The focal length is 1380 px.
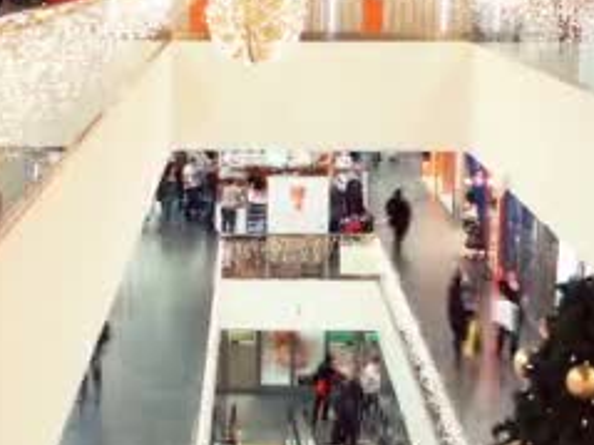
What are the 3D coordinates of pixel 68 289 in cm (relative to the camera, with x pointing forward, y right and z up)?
(730, -122, -36)

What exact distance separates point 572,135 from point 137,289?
10.4m

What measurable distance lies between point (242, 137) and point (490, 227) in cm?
779

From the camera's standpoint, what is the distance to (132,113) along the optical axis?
10.9 m

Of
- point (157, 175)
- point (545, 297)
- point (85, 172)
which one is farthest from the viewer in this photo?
point (545, 297)

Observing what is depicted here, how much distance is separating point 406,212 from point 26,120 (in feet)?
57.1

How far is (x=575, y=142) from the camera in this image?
1066 centimetres

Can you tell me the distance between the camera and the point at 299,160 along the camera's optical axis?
2844 cm

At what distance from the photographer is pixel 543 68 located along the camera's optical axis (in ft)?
39.3

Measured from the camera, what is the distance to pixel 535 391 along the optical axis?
4.76 meters

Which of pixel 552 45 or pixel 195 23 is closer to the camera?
pixel 552 45

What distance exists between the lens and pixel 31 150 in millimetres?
6206

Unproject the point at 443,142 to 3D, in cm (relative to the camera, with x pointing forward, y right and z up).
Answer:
(1561, 164, 89)

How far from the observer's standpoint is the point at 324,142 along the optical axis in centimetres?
1577

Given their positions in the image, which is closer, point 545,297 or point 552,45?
point 552,45

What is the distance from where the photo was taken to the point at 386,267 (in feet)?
66.6

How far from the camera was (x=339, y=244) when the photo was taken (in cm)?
2098

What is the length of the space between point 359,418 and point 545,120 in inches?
412

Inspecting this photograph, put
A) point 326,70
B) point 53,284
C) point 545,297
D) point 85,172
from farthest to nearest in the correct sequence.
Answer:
point 545,297 > point 326,70 > point 85,172 > point 53,284

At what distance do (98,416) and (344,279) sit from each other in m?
7.43

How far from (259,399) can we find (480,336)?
8.31m

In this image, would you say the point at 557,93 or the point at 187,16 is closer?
the point at 557,93

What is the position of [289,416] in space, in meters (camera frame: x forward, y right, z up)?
(24.25, -0.14, -3.40)
